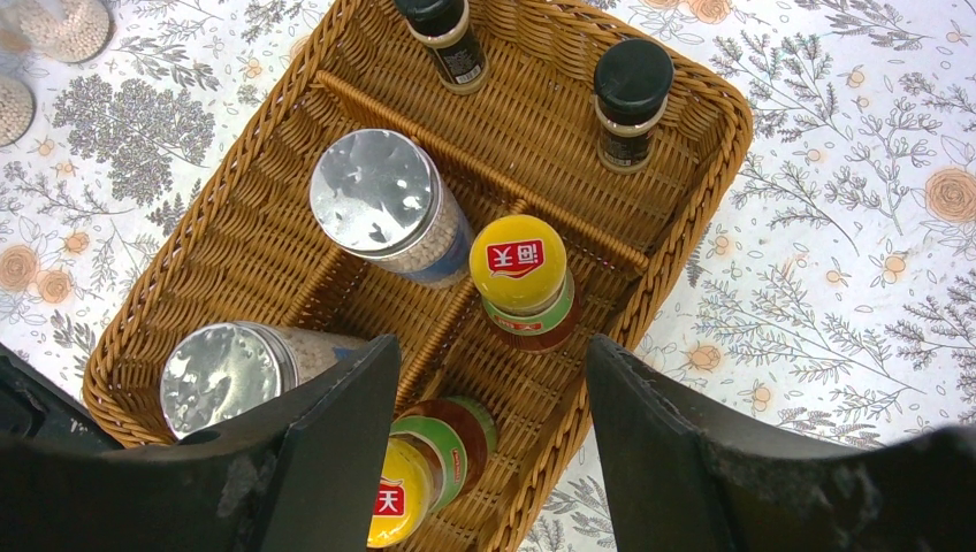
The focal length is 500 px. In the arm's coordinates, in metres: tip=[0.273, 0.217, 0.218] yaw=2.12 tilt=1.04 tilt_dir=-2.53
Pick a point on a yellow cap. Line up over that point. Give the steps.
Yellow cap: at (517, 259)
Where the gripper would land: (516, 351)
Error right in the picture ≈ 0.008 m
Error up in the picture ≈ 0.028 m
Picture right, in the arm's axes = (cos(yaw), sin(yaw)) = (cos(2.12), sin(2.12)) = (-0.522, 0.853)
Picture up, in the arm's axes = (-sin(yaw), cos(yaw)) = (-0.853, -0.522)
Move = error right · picture right + error up · picture up = 0.008 · (-0.522, 0.853) + 0.028 · (-0.853, -0.522) = (-0.028, -0.008) m
Target = tip + move = (0.273, 0.217) + (-0.028, -0.008) = (0.245, 0.209) m
Distance to move = √((-0.028)² + (-0.008)²) = 0.029 m
Lined up to begin with (within 0.02 m)? 0.029 ≥ 0.02, so no
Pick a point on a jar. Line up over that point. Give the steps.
Jar: at (384, 206)
Where the gripper would land: (516, 351)
Error right in the picture ≈ -0.052 m
Error up in the picture ≈ 0.062 m
Picture right, in the arm's axes = (cos(yaw), sin(yaw)) = (cos(2.12), sin(2.12)) = (-0.522, 0.853)
Picture up, in the arm's axes = (-sin(yaw), cos(yaw)) = (-0.853, -0.522)
Move = error right · picture right + error up · picture up = -0.052 · (-0.522, 0.853) + 0.062 · (-0.853, -0.522) = (-0.026, -0.077) m
Target = tip + move = (0.273, 0.217) + (-0.026, -0.077) = (0.247, 0.140) m
Distance to move = √((-0.026)² + (-0.077)²) = 0.081 m
Lined up to begin with (within 0.02 m)? 0.081 ≥ 0.02, so no
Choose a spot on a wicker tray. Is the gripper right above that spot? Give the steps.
Wicker tray: at (249, 265)
Where the gripper would land: (516, 351)
Error right in the picture ≈ -0.209 m
Error up in the picture ≈ 0.070 m
Picture right, in the arm's axes = (cos(yaw), sin(yaw)) = (cos(2.12), sin(2.12)) = (-0.522, 0.853)
Picture up, in the arm's axes = (-sin(yaw), cos(yaw)) = (-0.853, -0.522)
Move = error right · picture right + error up · picture up = -0.209 · (-0.522, 0.853) + 0.070 · (-0.853, -0.522) = (0.049, -0.215) m
Target = tip + move = (0.273, 0.217) + (0.049, -0.215) = (0.322, 0.002) m
Distance to move = √(0.049² + (-0.215)²) = 0.221 m
Lined up (within 0.02 m)? 0.221 ≥ 0.02, so no
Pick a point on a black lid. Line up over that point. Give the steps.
Black lid: at (635, 66)
Where the gripper would land: (516, 351)
Error right in the picture ≈ 0.066 m
Error up in the picture ≈ 0.147 m
Picture right, in the arm's axes = (cos(yaw), sin(yaw)) = (cos(2.12), sin(2.12)) = (-0.522, 0.853)
Picture up, in the arm's axes = (-sin(yaw), cos(yaw)) = (-0.853, -0.522)
Move = error right · picture right + error up · picture up = 0.066 · (-0.522, 0.853) + 0.147 · (-0.853, -0.522) = (-0.160, -0.020) m
Target = tip + move = (0.273, 0.217) + (-0.160, -0.020) = (0.113, 0.197) m
Distance to move = √((-0.160)² + (-0.020)²) = 0.161 m
Lined up to begin with (within 0.02 m)? 0.161 ≥ 0.02, so no
